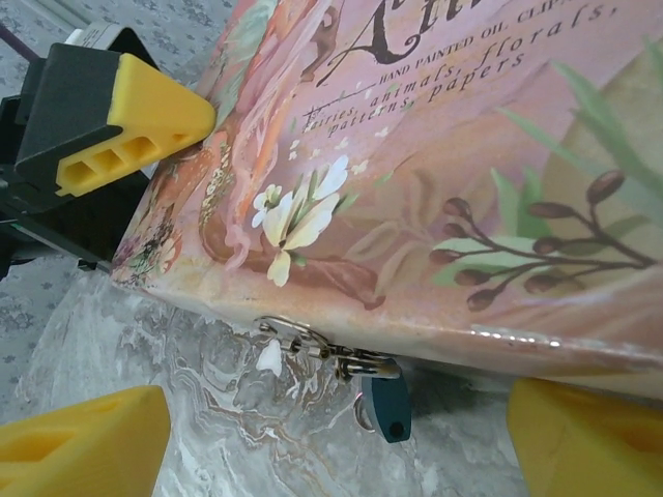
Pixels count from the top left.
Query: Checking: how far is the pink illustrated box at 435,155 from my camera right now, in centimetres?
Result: Approximately 6.9cm.
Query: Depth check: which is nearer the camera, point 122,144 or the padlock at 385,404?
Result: The padlock at 385,404.
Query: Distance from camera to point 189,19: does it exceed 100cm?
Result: No.
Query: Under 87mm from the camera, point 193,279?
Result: No.
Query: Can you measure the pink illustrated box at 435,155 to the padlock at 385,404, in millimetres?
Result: Approximately 81mm.
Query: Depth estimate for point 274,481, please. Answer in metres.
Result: Approximately 0.178m.
